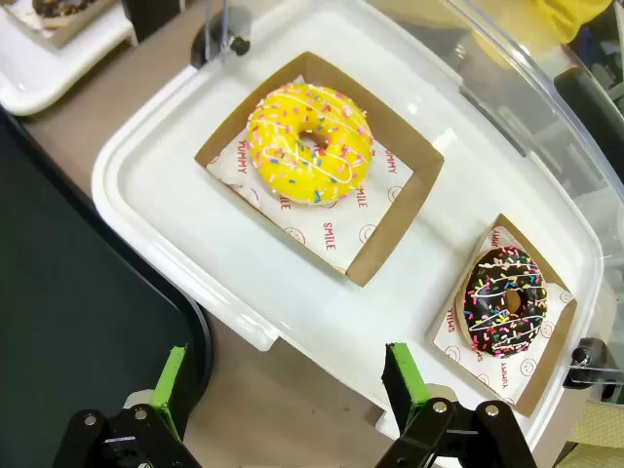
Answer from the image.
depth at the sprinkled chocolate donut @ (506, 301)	0.250 m
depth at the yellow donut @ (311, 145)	0.250 m
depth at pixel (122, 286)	0.226 m
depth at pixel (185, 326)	0.232 m
